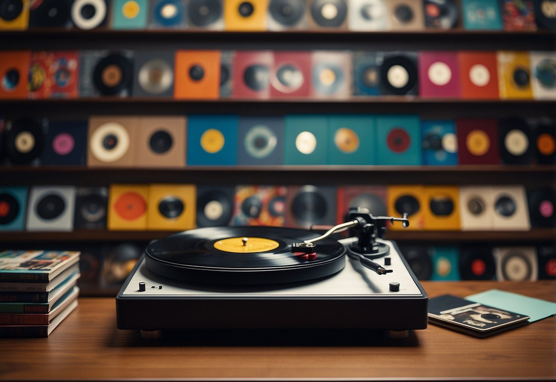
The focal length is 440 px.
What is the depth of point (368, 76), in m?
2.775
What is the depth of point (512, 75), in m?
2.807
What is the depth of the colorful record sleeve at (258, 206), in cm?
279.9
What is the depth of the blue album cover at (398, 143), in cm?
278.3
